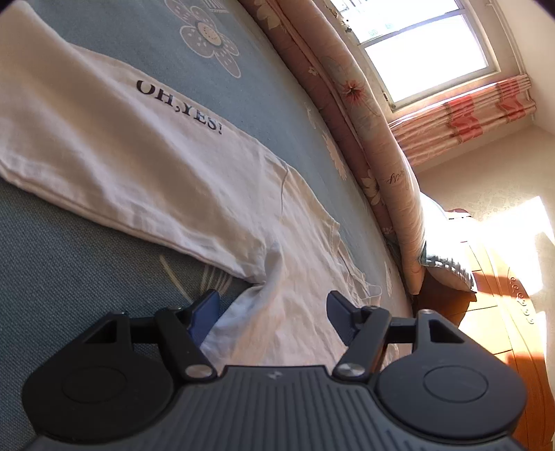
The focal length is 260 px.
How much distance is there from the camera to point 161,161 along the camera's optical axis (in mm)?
141

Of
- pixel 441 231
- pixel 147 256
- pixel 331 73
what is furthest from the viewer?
pixel 441 231

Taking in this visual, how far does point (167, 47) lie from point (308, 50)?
0.650 meters

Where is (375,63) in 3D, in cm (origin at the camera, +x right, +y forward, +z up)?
(94.4, 189.9, 159.8)

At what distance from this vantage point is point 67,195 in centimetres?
9.2

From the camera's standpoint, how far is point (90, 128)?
0.349ft

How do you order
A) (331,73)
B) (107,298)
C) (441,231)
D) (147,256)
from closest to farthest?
(107,298)
(147,256)
(331,73)
(441,231)

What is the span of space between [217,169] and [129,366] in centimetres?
16.6

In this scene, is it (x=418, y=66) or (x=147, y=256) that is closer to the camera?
(x=147, y=256)

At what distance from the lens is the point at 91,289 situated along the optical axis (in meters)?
0.094

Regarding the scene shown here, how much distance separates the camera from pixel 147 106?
0.495ft

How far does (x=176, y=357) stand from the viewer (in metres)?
0.065

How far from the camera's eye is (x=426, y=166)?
2226 millimetres

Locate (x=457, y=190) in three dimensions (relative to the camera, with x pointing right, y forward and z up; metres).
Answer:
(1.569, 1.790, 0.376)

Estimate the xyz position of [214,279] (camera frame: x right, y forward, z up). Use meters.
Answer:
(-0.039, 0.163, -0.029)

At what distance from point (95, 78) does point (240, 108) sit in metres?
0.203

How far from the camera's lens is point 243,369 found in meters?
0.060

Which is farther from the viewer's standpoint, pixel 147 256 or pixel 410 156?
pixel 410 156

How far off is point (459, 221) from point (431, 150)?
892mm

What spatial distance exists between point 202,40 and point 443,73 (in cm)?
262.6

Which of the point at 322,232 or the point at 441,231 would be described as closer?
the point at 322,232

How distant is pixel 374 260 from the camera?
63.8 centimetres

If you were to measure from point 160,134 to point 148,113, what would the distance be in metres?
0.021
